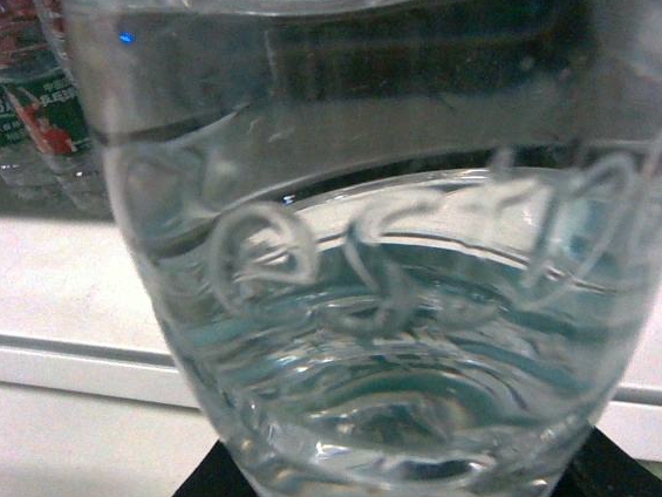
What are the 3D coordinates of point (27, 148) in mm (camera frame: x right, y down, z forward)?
(-233, -77, 363)

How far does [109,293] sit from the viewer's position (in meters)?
0.32

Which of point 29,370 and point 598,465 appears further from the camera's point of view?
point 29,370

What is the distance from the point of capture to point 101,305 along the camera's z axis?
311 millimetres

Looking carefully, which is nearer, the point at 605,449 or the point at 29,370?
the point at 605,449

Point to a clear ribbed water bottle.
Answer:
(381,250)

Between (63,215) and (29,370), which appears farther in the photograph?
(63,215)

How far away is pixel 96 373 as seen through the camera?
28.9cm

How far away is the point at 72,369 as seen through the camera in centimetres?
29.2

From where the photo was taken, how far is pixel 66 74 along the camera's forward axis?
0.30 m

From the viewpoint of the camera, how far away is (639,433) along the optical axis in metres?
0.22

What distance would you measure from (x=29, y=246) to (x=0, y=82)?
0.12 meters

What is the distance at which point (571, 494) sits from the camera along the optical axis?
0.07 metres

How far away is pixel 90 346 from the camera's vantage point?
0.949 feet

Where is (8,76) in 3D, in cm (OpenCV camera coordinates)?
(-20.2, -10.8, 29.7)

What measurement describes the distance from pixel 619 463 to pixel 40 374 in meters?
0.33
